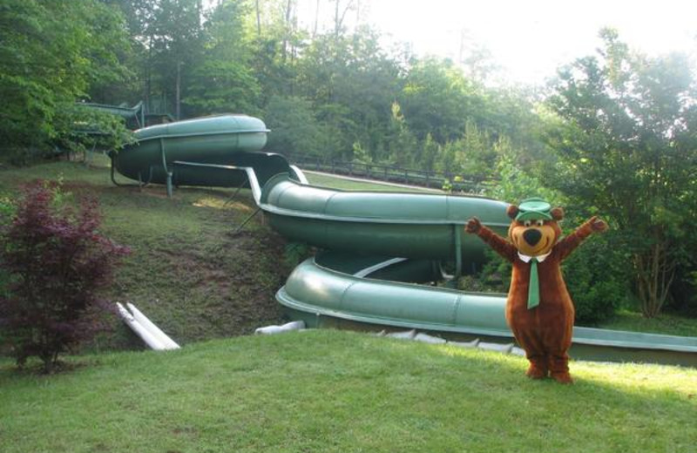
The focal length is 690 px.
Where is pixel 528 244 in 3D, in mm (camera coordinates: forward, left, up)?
(7219, -1894, -188)

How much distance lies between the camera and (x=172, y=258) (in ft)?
51.7

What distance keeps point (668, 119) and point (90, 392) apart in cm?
1181

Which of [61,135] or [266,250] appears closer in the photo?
[266,250]

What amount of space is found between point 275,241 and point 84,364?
8.93m

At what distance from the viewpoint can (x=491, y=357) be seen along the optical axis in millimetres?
9008

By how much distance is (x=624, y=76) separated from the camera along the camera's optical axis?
14305 millimetres

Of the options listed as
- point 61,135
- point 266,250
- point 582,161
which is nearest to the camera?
point 582,161

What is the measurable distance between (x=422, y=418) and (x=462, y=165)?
31.2 metres

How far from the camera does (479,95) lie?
58406 millimetres

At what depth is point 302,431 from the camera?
629 centimetres

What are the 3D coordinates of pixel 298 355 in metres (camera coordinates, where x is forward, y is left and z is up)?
(9.12, 0.67, -1.72)

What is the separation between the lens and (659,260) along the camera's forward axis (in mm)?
14539

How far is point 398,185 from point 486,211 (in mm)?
18946

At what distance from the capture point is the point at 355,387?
296 inches

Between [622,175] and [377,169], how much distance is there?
25062 millimetres

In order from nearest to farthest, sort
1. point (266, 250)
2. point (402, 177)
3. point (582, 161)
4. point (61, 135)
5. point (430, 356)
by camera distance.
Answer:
point (430, 356) → point (582, 161) → point (266, 250) → point (61, 135) → point (402, 177)

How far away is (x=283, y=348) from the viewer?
959 centimetres

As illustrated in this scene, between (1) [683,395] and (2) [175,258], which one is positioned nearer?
(1) [683,395]

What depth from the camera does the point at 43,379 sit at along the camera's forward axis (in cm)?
871

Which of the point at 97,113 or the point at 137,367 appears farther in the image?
the point at 97,113

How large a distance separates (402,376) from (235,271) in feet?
29.4

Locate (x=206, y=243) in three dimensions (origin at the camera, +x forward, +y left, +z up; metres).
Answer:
(16.98, 3.51, -0.42)
